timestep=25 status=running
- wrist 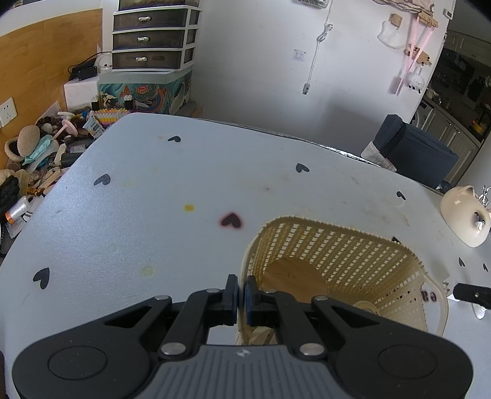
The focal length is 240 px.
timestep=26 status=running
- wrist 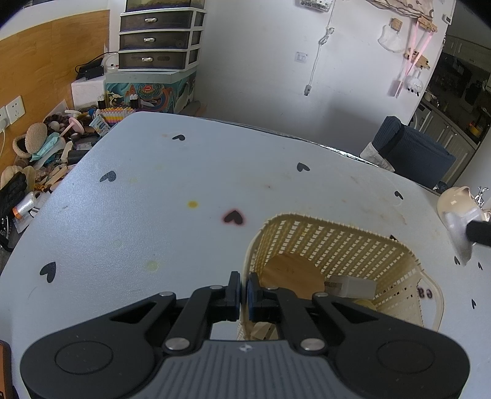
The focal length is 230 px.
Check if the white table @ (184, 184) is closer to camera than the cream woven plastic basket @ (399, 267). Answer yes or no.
no
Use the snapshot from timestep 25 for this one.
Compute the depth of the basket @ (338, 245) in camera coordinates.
Its depth is about 206 mm.
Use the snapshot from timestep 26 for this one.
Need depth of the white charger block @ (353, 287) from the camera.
219 mm or so.
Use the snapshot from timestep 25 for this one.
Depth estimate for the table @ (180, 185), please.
Roughly 345 mm.
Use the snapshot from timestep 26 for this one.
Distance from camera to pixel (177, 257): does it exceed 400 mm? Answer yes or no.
no
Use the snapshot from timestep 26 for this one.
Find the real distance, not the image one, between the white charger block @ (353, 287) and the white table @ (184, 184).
Close to 273 mm.
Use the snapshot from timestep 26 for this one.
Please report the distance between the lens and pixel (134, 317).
That's 75 mm.
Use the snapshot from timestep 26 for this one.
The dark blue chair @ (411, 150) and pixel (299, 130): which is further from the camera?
Pixel (299, 130), I'd say.
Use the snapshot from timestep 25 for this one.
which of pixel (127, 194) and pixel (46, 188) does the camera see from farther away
The farther one is pixel (46, 188).
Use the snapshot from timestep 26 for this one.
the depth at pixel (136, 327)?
The depth is 64 mm.
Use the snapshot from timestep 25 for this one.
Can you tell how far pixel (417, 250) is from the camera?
Estimated at 342 mm.
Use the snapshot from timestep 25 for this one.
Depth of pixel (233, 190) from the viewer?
358 mm or so.
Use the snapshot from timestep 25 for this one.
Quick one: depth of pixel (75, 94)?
I'd say 768 mm.
